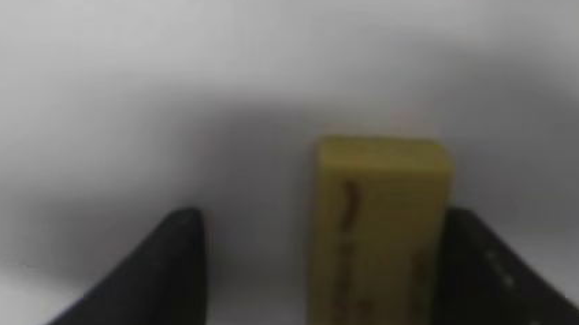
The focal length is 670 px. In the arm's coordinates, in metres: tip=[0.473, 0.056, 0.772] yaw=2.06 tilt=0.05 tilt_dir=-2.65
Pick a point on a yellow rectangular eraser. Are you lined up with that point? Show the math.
Yellow rectangular eraser: at (382, 186)
Where the gripper would land: (318, 274)
Error right in the picture ≈ 0.009 m
Error up in the picture ≈ 0.023 m
Picture right, in the arm's axes = (cos(yaw), sin(yaw)) = (cos(2.06), sin(2.06)) = (-0.470, 0.883)
Picture up, in the arm's axes = (-sin(yaw), cos(yaw)) = (-0.883, -0.470)
Move = error right × picture right + error up × picture up = 0.009 × (-0.470, 0.883) + 0.023 × (-0.883, -0.470) = (-0.025, -0.003) m
Goal = tip + move = (0.473, 0.056) + (-0.025, -0.003) = (0.448, 0.053) m
Distance to move = √((-0.025)² + (-0.003)²) = 0.025 m
Lined up (within 0.02 m)? 0.025 ≥ 0.02, so no
